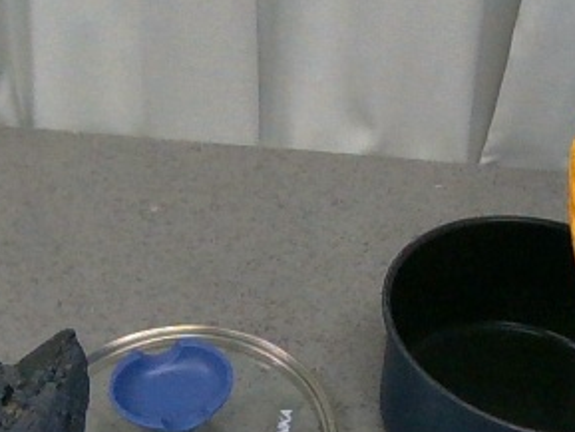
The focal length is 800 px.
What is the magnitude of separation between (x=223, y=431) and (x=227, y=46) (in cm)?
33.8

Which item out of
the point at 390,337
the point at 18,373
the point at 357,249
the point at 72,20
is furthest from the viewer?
the point at 72,20

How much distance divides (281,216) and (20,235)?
19.3 cm

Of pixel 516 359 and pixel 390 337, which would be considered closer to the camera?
pixel 390 337

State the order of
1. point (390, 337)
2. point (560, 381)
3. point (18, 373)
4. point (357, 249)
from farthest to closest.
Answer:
point (357, 249)
point (560, 381)
point (390, 337)
point (18, 373)

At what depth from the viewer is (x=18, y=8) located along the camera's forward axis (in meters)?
0.678

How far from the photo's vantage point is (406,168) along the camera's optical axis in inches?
27.17

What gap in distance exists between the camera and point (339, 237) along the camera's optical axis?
1.974ft

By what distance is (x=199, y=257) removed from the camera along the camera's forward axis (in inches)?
22.69

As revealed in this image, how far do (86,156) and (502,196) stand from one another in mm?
355

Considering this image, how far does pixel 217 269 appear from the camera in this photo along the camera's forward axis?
22.27 inches

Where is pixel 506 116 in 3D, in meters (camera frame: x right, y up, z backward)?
(0.186, 0.084, -0.663)

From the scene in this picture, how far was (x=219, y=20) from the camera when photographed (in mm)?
646

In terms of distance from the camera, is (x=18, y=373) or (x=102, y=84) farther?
(x=102, y=84)

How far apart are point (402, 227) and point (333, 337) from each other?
141mm

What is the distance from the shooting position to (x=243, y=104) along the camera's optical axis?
68.9 centimetres

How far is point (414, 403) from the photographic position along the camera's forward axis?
15.18 inches

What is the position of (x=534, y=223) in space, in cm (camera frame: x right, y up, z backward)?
(14.7, -0.5, -46.5)

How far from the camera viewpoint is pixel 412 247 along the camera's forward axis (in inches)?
17.38

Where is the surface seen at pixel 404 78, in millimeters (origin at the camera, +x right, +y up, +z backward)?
(98, 114, -656)

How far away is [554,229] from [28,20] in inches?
18.26

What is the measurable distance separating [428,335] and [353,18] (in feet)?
0.915

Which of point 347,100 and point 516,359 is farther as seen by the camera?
point 347,100
